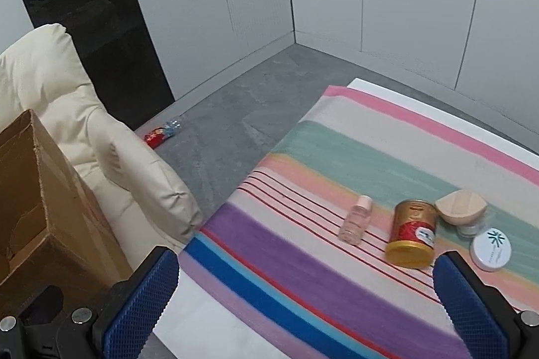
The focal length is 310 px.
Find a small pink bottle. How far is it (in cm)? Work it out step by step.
Location: (356, 220)
Endpoints: (346, 243), (369, 197)
Apparent size = √((369 − 346)² + (243 − 197)²) = 51 px
Physical size ≈ 6.3 cm
Distance = focal length × physical size / apparent size = 310 × 6.3 / 51 = 38.3 cm
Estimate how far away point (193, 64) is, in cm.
120.6
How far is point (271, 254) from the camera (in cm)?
35.7
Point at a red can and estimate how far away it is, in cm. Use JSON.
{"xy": [413, 233], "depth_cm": 30.3}
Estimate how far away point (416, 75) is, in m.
1.219
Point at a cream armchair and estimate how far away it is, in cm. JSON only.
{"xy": [69, 108], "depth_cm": 47.2}
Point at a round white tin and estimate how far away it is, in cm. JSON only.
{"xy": [493, 250], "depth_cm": 31.3}
